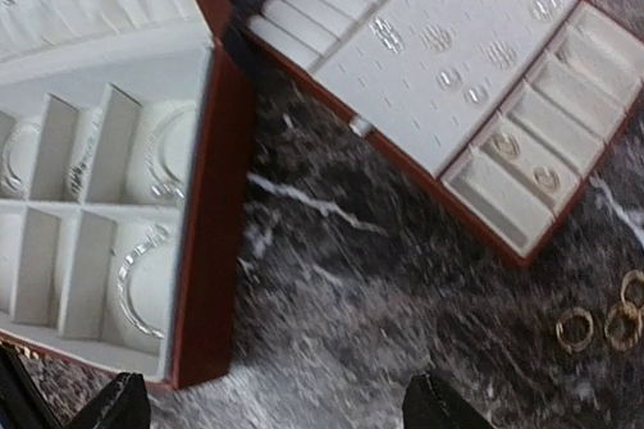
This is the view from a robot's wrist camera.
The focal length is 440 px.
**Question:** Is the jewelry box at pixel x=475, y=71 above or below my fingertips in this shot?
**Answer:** above

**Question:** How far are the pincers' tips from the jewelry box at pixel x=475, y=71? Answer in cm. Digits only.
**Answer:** 18.9

